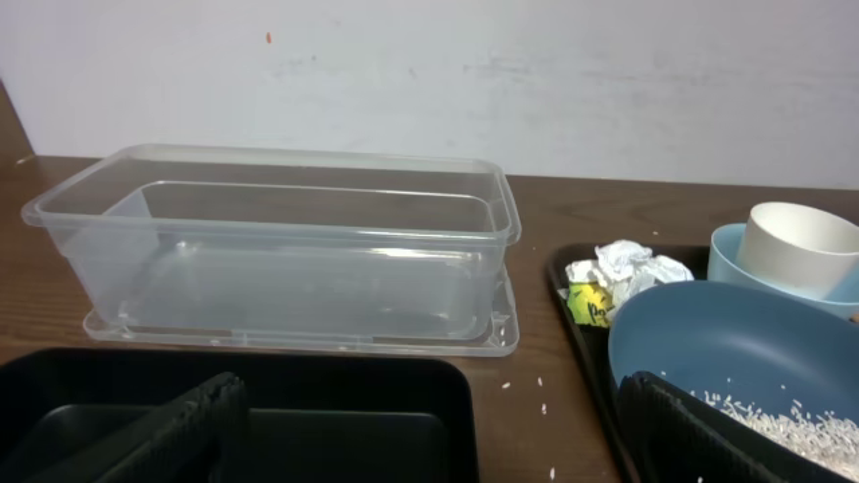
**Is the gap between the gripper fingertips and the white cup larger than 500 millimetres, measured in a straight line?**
No.

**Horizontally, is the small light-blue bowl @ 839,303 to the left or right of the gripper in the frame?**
right

